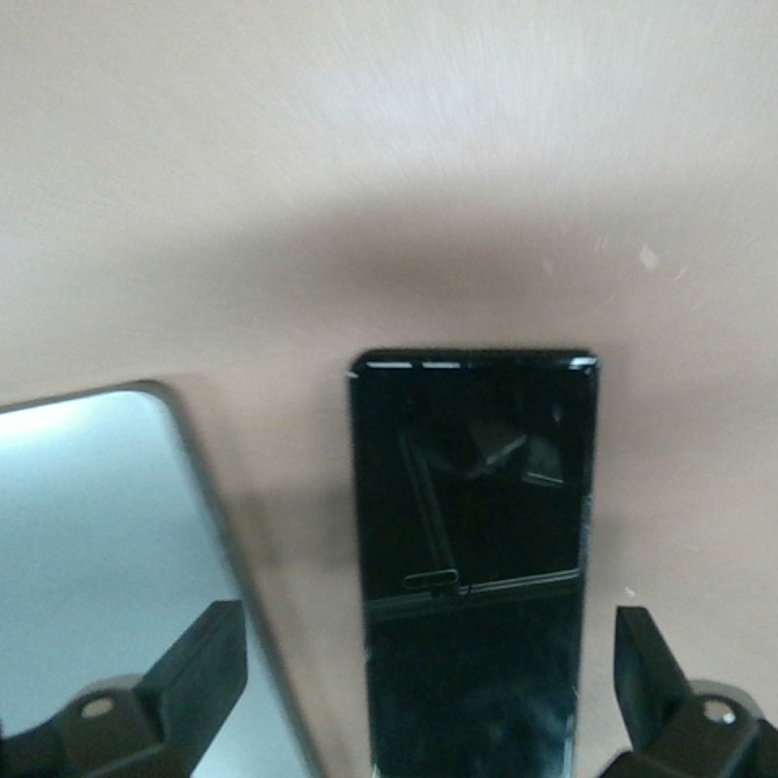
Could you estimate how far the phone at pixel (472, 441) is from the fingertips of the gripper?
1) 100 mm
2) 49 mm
2) 49 mm
